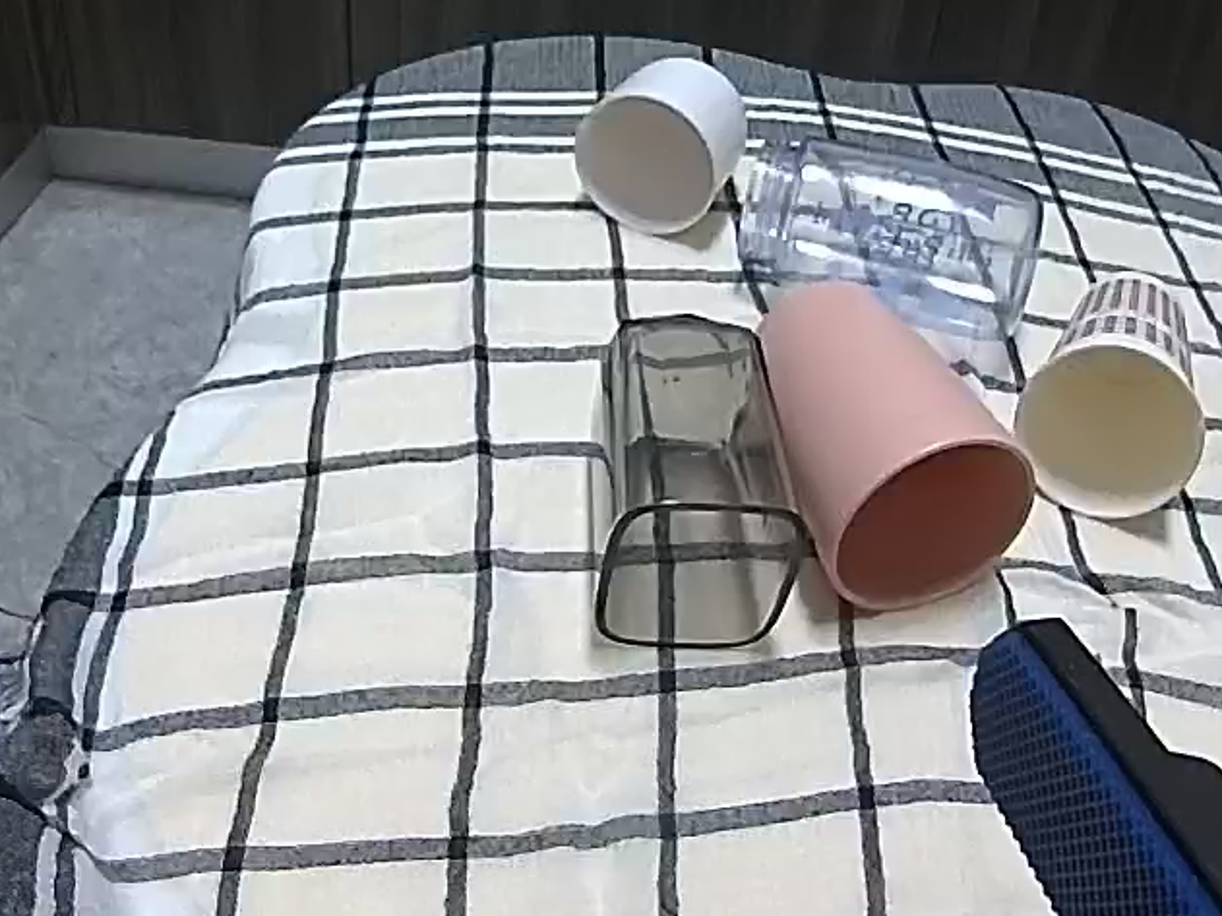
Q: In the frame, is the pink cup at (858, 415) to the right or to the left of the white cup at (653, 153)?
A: Right
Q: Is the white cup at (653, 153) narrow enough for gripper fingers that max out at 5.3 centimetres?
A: Nope
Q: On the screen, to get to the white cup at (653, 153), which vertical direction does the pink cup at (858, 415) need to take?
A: Up
